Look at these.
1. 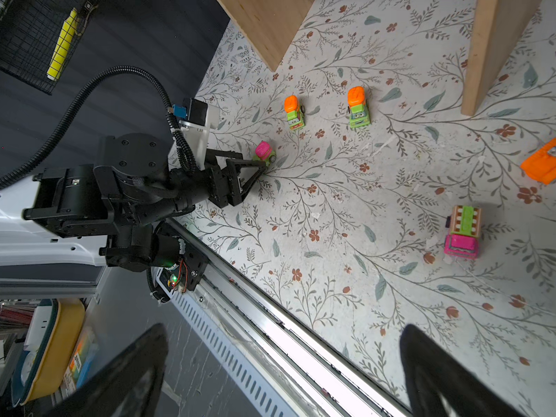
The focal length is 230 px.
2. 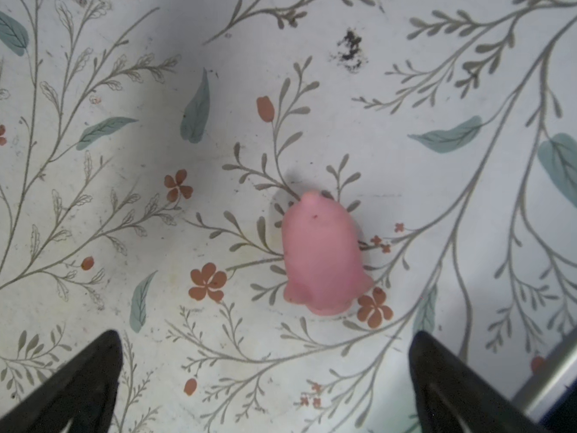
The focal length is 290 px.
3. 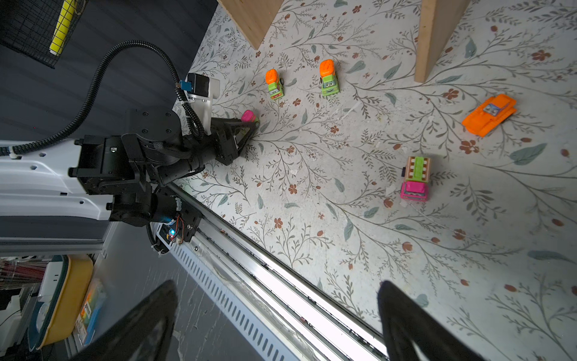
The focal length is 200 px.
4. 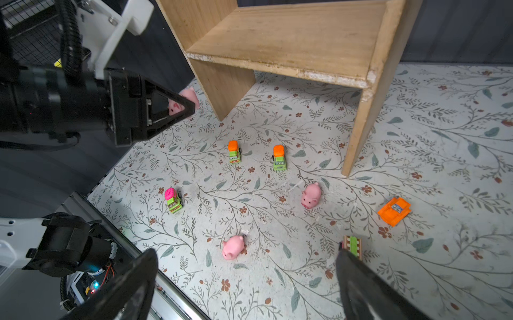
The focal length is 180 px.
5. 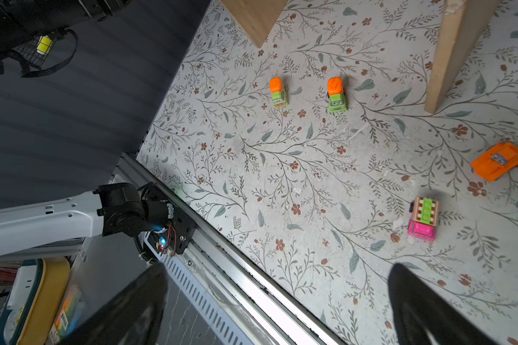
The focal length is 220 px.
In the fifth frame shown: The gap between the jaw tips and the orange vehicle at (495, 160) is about 31.0 centimeters.
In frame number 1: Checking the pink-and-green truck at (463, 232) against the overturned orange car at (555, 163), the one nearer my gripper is the pink-and-green truck.
